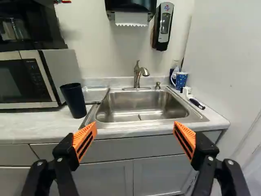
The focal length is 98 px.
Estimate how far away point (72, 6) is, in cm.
67.1
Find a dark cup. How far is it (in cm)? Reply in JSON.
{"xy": [74, 101], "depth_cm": 47.4}
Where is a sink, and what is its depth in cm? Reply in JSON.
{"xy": [140, 107], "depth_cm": 90.3}
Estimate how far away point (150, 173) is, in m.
0.613
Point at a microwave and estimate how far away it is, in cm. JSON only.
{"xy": [38, 78], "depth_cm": 47.7}
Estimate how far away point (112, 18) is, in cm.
65.7
